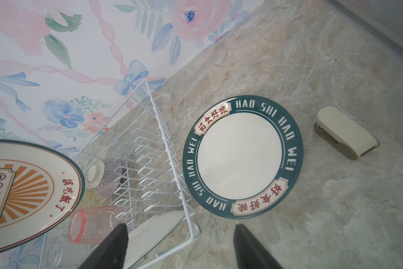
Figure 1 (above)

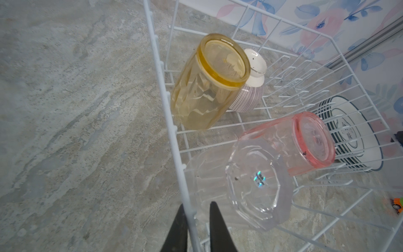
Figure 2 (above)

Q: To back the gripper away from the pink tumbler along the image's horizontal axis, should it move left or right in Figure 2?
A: left
